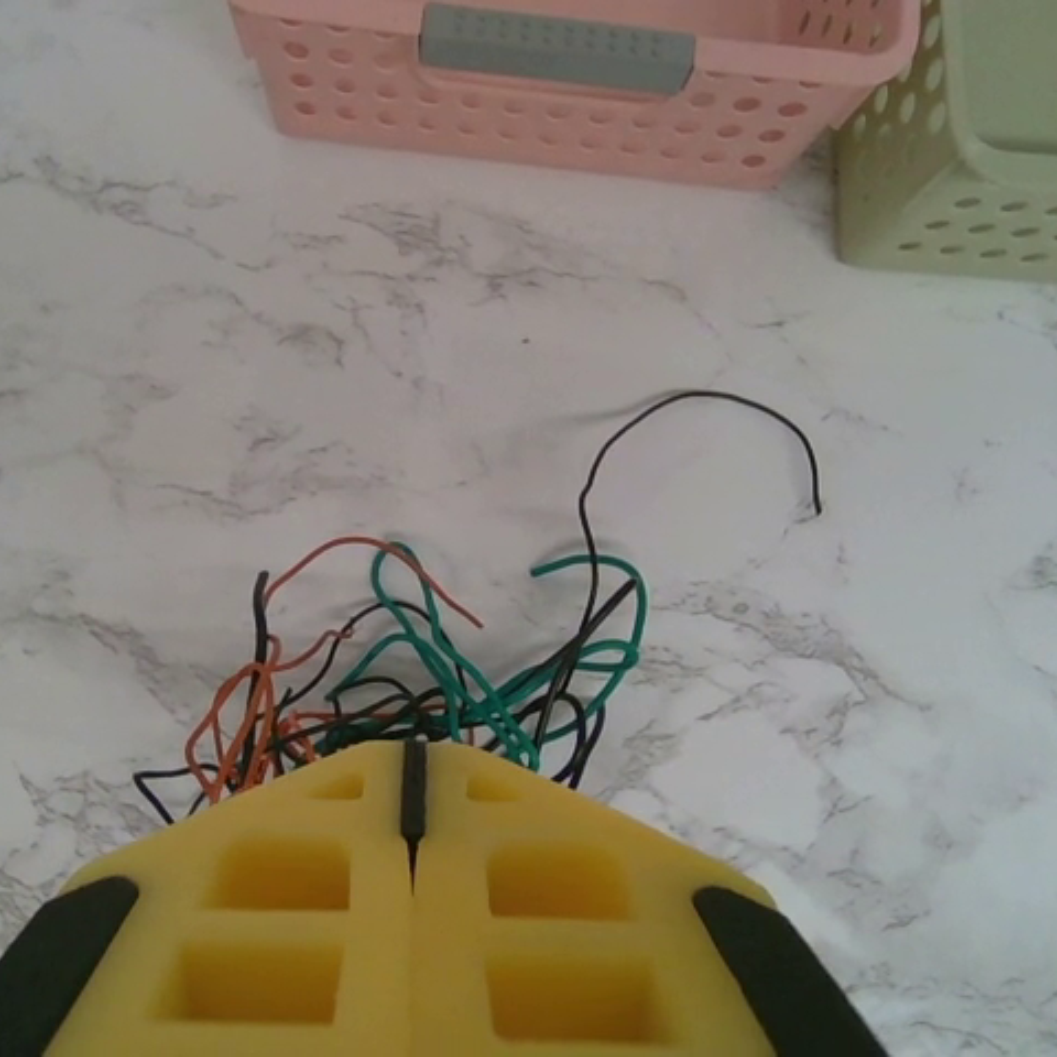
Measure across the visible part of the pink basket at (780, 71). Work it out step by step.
Actual size ≈ 19.6 cm
Opposite edges: (267, 94), (868, 94)
Size in the image = 868 − 267 = 601 px
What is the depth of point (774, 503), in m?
0.307
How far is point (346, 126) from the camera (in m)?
0.315
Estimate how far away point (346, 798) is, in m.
0.081
